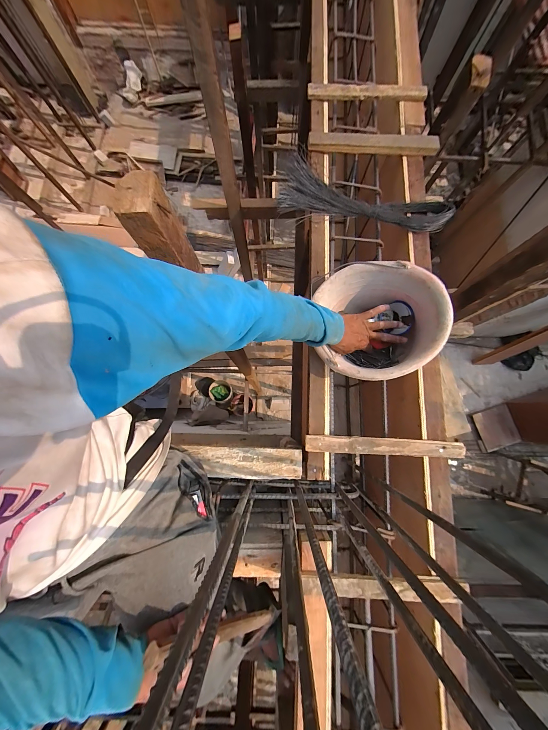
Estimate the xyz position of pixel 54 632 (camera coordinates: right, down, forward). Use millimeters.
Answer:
(-281, 343, 328)

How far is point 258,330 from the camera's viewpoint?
1.186 ft

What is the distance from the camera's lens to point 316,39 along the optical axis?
0.735 metres

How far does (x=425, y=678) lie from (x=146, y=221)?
37.37 inches

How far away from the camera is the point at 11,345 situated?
0.144 meters

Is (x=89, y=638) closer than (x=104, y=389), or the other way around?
(x=104, y=389)

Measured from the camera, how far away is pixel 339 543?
2.827 ft

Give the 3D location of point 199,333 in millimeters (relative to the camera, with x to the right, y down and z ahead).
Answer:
(-82, -34, 280)

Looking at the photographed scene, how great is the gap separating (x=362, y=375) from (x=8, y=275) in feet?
1.559

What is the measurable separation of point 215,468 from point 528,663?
0.483 metres

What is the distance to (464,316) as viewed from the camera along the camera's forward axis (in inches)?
25.71

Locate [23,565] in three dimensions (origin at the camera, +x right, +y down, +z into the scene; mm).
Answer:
(-285, 228, 291)

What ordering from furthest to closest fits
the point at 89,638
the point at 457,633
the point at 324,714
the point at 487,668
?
the point at 324,714 → the point at 89,638 → the point at 457,633 → the point at 487,668

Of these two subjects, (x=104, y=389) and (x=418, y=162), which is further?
(x=418, y=162)

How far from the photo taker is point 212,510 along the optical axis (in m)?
0.493

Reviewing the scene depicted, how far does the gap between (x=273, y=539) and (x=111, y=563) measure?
0.963 ft

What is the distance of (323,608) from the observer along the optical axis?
1.602 ft

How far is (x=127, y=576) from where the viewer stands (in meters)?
0.400

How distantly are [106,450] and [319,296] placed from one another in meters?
0.492

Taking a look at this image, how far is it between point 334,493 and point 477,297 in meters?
0.542

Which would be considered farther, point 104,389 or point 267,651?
point 267,651

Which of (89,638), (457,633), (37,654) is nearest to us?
(457,633)

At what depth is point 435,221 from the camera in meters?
0.624
